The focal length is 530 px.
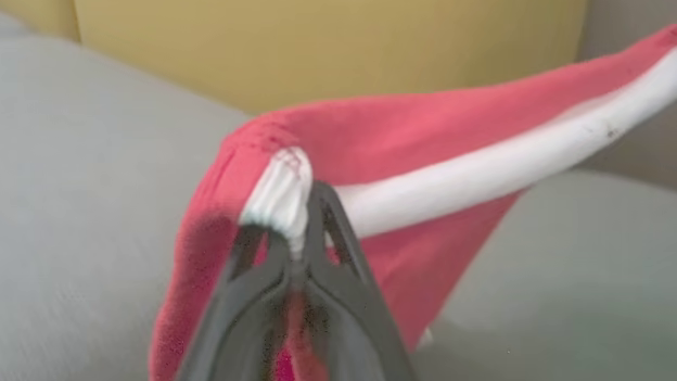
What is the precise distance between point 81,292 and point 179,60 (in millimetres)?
667

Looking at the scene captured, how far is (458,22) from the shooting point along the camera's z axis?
0.597 meters

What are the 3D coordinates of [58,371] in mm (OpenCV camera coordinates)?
(-209, 136, 384)

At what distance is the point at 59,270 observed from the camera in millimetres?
438

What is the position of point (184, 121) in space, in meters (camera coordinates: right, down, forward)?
(-0.218, -0.099, 0.735)

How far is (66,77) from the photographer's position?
35.15 inches

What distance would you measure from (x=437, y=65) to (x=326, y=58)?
17.3 cm

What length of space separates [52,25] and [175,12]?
624mm

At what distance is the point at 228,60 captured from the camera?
0.887 m

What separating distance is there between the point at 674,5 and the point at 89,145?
0.781m

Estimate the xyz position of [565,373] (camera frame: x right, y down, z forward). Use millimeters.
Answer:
(138, 112, 339)

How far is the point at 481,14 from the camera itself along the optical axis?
59.2cm

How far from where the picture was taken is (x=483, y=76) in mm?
624

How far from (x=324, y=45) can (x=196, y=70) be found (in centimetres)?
34.4

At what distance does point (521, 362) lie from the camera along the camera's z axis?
0.346 meters

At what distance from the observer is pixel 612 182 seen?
63.6cm

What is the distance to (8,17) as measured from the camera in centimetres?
143.1
